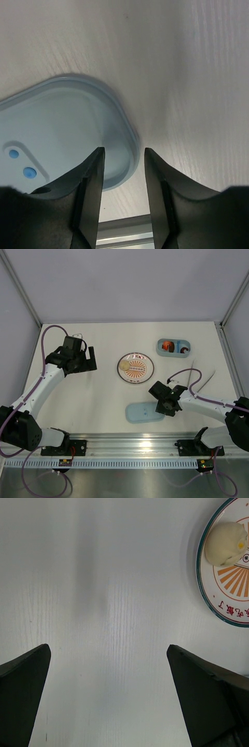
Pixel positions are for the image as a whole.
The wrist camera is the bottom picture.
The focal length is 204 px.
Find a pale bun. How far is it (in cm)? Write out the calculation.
Position in the image: (226, 544)
Edge pixels: (225, 522), (225, 567)
Span in the image = 567 - 522 = 45 px
True span ≈ 5.7 cm
Distance from the camera = focal length * true span / span in the image = 204 * 5.7 / 45 = 25.8 cm
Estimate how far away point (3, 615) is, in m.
0.278
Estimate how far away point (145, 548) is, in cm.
28.6
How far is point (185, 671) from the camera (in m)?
0.117
